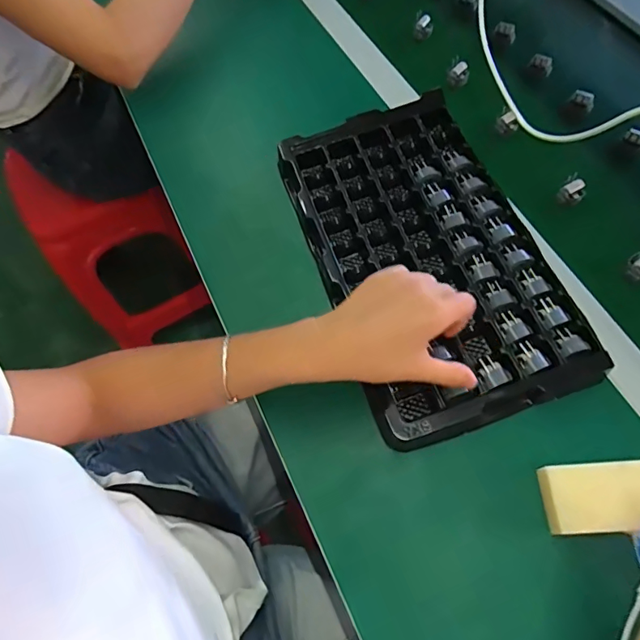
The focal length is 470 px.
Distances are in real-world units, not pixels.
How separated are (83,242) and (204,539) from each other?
2.337 ft

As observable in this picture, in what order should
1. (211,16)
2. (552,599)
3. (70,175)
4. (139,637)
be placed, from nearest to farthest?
(139,637) < (552,599) < (211,16) < (70,175)

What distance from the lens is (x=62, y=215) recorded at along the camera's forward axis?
881 mm

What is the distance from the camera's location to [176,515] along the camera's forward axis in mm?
444

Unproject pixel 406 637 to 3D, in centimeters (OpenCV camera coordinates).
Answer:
(6.8, 25.1, 37.1)

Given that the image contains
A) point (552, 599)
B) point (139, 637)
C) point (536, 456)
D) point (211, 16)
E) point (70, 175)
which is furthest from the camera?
point (70, 175)

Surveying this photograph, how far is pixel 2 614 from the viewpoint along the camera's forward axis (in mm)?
211

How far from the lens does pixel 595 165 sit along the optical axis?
19.74 inches

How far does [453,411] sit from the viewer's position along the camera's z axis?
1.296ft

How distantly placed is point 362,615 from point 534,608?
133 mm

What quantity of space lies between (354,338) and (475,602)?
23.0 centimetres

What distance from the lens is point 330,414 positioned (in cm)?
43.7

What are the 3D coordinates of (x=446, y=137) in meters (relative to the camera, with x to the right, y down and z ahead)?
(0.144, -0.207, 0.533)

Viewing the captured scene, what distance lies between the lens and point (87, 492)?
0.28 m

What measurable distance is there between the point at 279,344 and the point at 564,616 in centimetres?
29.4

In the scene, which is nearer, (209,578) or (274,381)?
(274,381)

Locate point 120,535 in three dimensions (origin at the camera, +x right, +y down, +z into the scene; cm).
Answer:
(-12.6, 13.6, 29.6)

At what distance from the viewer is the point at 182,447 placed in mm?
562

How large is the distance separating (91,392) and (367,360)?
227mm

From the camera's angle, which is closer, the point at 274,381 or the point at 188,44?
the point at 274,381

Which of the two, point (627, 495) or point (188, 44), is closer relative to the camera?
point (627, 495)

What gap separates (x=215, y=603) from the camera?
1.329 ft

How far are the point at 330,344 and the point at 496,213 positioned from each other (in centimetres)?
24.4
